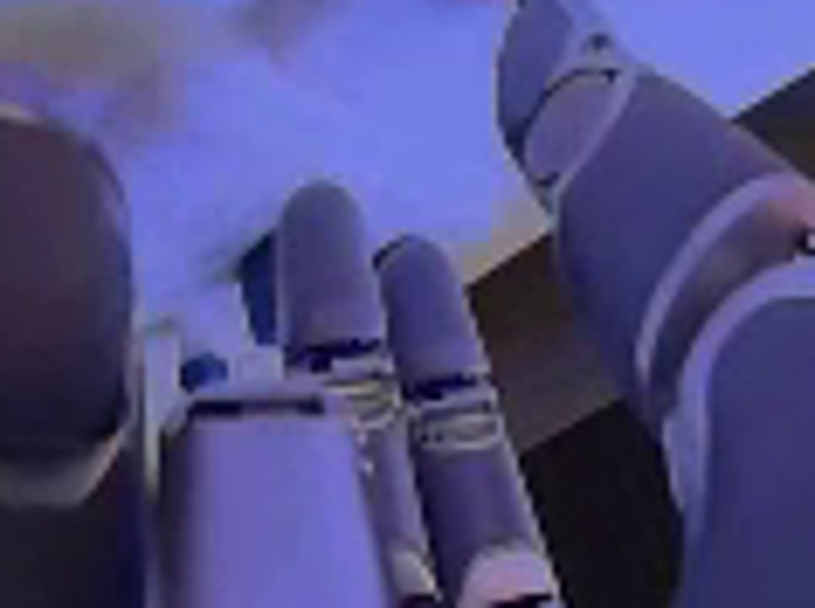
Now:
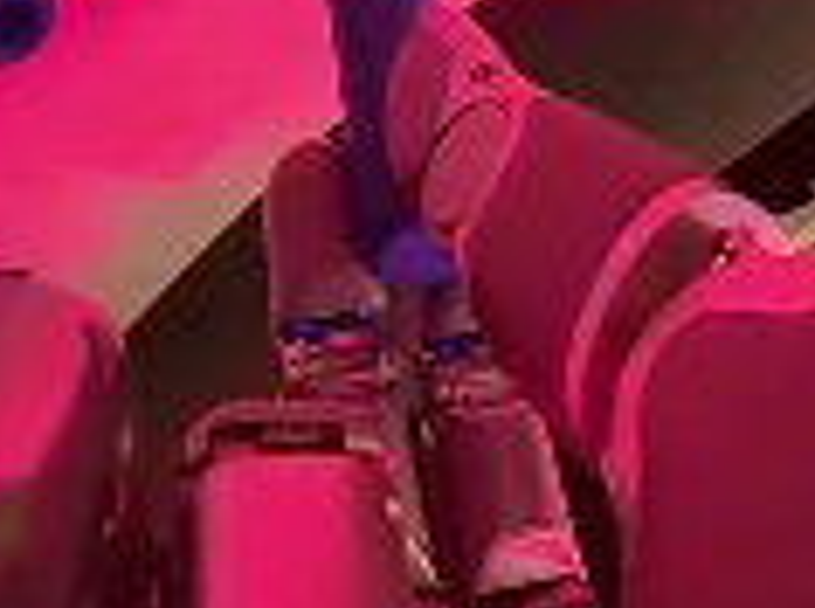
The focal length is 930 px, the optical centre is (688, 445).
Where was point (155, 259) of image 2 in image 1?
[499, 251]
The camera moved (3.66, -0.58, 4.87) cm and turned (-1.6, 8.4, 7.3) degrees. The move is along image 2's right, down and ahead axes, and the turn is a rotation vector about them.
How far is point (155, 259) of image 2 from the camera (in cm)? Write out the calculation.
Match in image 1: (499, 251)
Lens distortion: too large to triangulate
Estimated depth ≈ 22.4 cm
